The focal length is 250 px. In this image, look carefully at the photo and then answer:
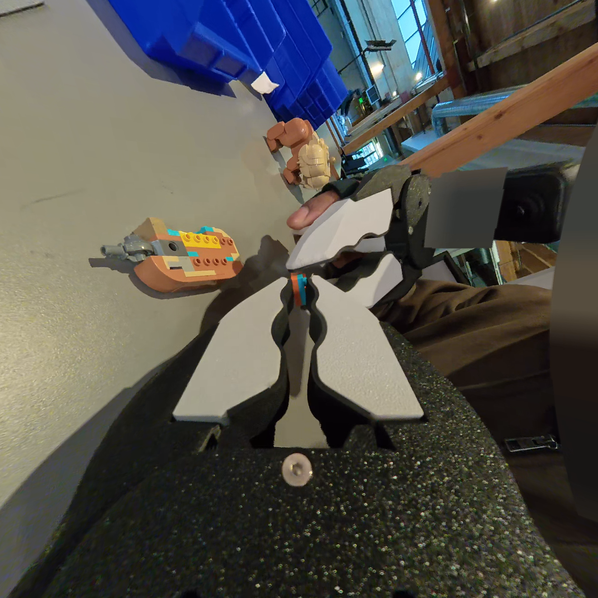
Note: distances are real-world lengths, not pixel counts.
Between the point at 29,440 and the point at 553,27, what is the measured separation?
4749mm

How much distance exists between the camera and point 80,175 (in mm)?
130

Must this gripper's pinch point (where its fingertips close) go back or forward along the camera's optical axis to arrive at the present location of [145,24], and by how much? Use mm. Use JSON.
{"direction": "forward", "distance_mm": 64}

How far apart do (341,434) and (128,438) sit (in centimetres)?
5.5

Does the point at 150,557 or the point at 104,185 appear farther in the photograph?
the point at 104,185

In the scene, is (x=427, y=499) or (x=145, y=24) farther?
(x=145, y=24)

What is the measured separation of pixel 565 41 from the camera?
2.740 m

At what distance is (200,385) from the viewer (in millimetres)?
72

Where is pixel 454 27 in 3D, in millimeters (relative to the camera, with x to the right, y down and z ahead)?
(2497, -4353, 4019)

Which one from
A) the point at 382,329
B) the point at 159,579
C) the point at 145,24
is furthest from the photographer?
the point at 145,24

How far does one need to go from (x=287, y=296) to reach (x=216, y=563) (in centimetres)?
9.3

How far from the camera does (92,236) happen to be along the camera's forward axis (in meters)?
0.123

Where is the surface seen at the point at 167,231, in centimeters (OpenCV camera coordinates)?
(-7.4, -3.8, 14.2)

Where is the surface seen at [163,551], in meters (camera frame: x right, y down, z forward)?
(-0.022, 0.040, 0.040)

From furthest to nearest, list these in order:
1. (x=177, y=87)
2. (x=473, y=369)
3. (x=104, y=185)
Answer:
(x=473, y=369)
(x=177, y=87)
(x=104, y=185)

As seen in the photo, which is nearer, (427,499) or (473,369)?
(427,499)

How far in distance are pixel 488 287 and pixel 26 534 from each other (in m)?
0.495

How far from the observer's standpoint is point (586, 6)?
7.530 ft

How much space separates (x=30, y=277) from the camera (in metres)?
0.097

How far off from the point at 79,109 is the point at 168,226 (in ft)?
0.249

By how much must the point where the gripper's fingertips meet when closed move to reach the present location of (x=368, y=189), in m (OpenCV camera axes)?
(0.044, -0.058, 0.011)

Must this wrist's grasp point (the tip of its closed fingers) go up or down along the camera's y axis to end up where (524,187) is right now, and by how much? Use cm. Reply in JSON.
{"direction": "up", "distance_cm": 5.7}

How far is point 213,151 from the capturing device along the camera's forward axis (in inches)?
10.23

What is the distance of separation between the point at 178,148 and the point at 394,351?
234 mm

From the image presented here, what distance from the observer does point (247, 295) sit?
214mm

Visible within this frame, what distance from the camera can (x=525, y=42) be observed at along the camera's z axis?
301.0 centimetres

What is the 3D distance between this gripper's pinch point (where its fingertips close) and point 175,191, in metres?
0.123
